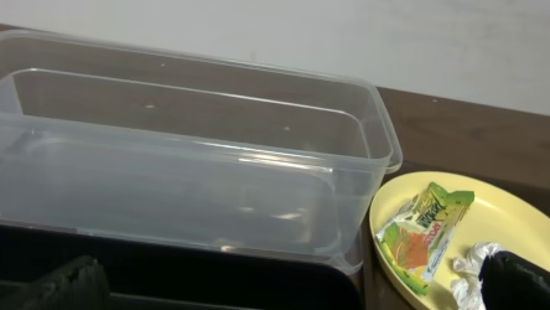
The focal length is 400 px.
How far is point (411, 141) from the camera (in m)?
0.49
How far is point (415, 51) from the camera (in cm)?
58.5
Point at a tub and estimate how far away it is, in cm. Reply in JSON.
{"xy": [154, 145], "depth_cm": 24.6}
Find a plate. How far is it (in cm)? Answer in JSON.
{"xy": [536, 233], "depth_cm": 35.8}
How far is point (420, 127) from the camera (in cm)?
52.5
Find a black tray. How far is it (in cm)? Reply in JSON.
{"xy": [141, 294], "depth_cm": 26.0}
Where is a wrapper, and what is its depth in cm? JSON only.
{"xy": [425, 233], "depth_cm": 34.0}
